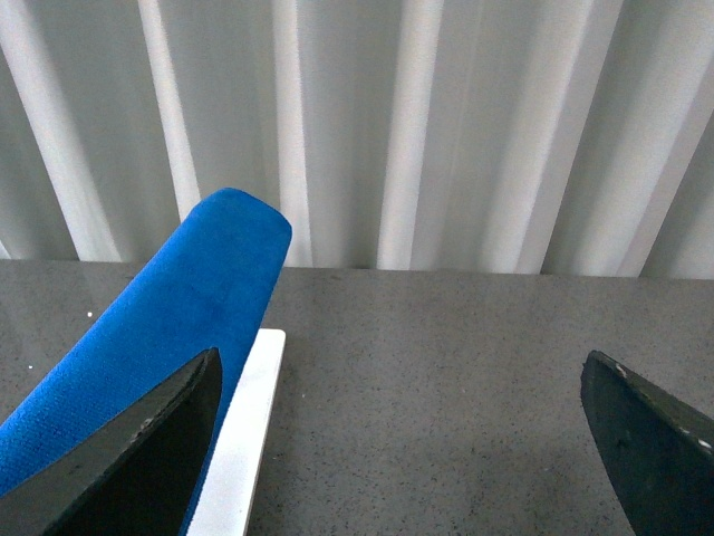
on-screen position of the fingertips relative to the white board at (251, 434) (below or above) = above
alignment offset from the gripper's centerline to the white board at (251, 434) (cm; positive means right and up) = -10.3, -25.3
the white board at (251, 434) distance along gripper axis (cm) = 19.5
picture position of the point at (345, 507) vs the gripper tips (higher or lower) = lower
